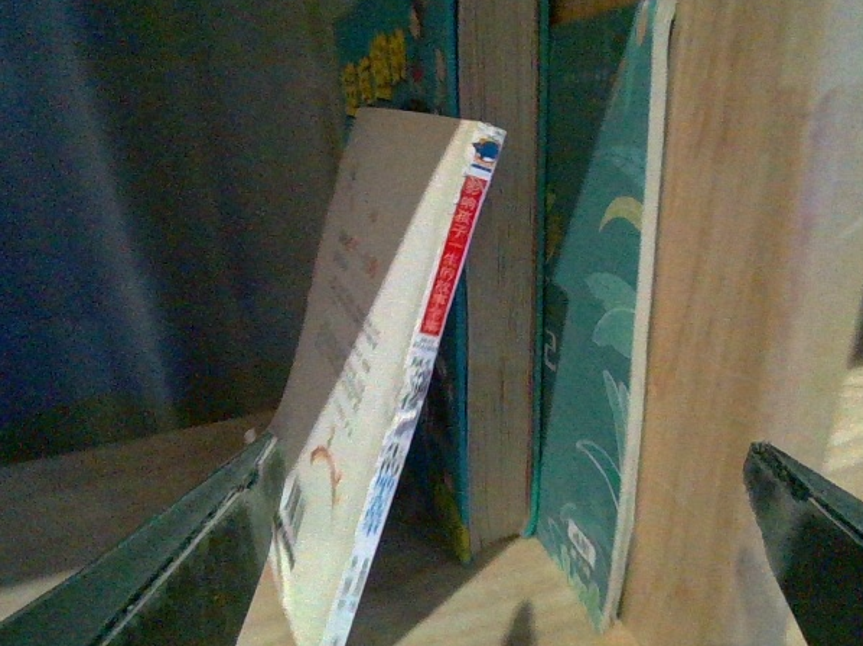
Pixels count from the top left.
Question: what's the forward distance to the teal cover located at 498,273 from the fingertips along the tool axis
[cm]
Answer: 12.5 cm.

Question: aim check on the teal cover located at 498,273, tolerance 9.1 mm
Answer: No.

